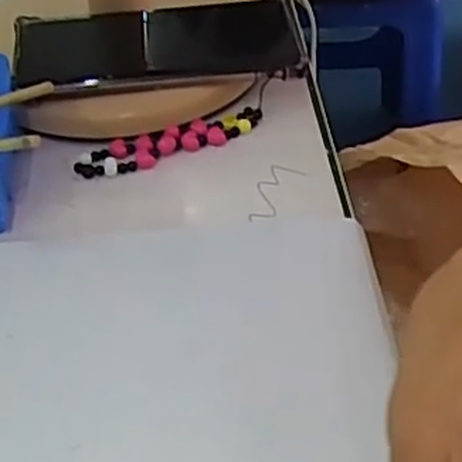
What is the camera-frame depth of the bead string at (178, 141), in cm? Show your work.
Edge pixels: (73, 168), (258, 123)
Actual size across the line of sight ≈ 10.6 cm
Size in pixels = sqrt((258 - 73)^2 + (168 - 123)^2) = 190 px
Focal length ≈ 810 px
Distance = focal length * actual size / size in pixels = 810 * 10.6 / 190 = 45.2 cm
